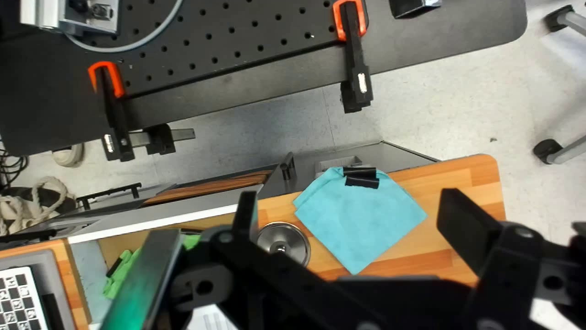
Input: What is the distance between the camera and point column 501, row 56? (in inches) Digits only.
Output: 43.5
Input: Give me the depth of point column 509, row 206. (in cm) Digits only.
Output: 116.7
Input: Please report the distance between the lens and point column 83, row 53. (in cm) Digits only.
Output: 39.5
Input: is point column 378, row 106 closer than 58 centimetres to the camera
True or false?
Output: False
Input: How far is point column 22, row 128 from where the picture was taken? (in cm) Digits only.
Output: 41.6
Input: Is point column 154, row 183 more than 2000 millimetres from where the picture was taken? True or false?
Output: False
